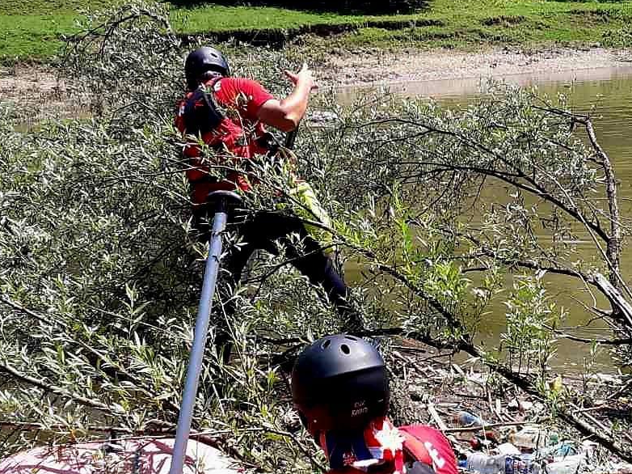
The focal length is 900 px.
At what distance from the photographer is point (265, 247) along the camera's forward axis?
5363 mm

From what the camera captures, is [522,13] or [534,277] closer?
[534,277]

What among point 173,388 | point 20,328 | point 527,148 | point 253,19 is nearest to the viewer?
point 173,388

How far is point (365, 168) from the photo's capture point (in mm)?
7249

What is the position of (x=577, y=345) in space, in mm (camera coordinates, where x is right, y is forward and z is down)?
(2551, 8533, 1064)

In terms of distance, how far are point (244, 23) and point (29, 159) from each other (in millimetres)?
33898

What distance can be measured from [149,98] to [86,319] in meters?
2.66

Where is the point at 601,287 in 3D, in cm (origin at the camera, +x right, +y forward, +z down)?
(178, 544, 32)

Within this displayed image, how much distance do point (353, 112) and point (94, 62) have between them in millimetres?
2326

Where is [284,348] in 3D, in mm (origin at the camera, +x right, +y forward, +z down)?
(-173, 5266, 646)

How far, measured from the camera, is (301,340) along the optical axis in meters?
5.17

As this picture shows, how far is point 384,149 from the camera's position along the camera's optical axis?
23.9ft

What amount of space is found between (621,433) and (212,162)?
2.55 meters

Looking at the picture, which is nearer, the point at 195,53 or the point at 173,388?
the point at 173,388

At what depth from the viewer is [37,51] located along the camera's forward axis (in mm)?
33628

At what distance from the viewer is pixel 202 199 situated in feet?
17.3

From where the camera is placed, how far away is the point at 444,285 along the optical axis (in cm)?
417

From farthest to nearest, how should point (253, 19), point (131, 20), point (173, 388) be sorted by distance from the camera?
point (253, 19), point (131, 20), point (173, 388)

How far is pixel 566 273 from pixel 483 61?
118ft

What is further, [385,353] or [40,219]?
[40,219]

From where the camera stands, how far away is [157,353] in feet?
16.7

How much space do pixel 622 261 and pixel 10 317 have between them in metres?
8.07

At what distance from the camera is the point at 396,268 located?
4.51 metres
